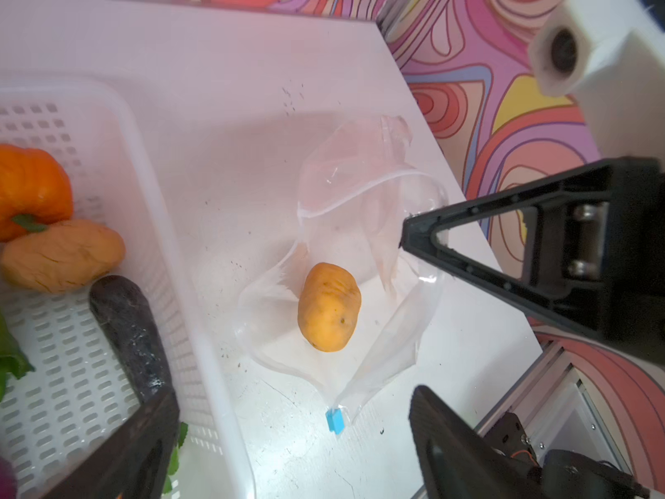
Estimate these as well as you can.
Operator: Figure out if the end effector must move up or down in its own image frame to point at the pumpkin @ (4, 188).
Robot: Up.
Operator: Is the dark cucumber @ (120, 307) leftward or rightward of the gripper?
Robot: Left.
Operator: From fingertips to the tan vegetable @ (331, 293), what's the distance?
Robot: 170 millimeters.
Operator: Does the pumpkin @ (4, 188) appear on the left or right relative to the tool tip?
Robot: Left.
